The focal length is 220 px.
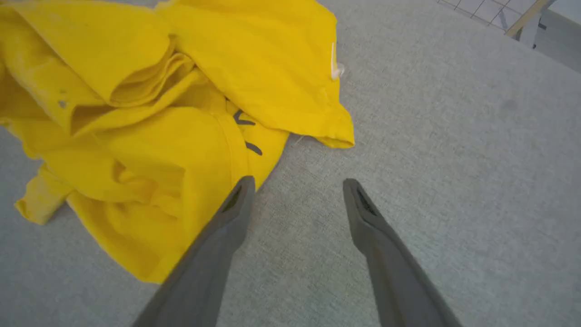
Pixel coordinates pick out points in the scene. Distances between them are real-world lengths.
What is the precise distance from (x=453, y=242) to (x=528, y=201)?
66 mm

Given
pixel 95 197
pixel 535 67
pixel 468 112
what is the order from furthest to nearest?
pixel 535 67
pixel 468 112
pixel 95 197

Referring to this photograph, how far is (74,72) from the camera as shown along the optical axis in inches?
4.32

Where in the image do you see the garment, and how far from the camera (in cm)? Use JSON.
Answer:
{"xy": [182, 91], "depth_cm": 13.2}

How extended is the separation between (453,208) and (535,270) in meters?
0.06

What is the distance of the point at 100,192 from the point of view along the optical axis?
12.3 centimetres

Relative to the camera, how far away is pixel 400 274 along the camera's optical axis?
0.203 ft

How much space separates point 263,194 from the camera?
0.15m

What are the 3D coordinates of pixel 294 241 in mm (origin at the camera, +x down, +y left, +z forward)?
(50, -3, 141)

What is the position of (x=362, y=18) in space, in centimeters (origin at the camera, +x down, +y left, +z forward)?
(-13.2, -6.6, 20.0)

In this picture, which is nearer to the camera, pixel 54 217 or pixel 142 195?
pixel 142 195

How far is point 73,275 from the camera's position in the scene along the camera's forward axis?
14.2cm

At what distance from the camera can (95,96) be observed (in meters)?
0.11

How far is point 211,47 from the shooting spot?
0.477ft

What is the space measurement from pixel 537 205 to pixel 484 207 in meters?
0.04

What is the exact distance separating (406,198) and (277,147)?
93mm

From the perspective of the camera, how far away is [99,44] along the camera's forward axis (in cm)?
11.1

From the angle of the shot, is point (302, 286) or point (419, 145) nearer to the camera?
point (302, 286)
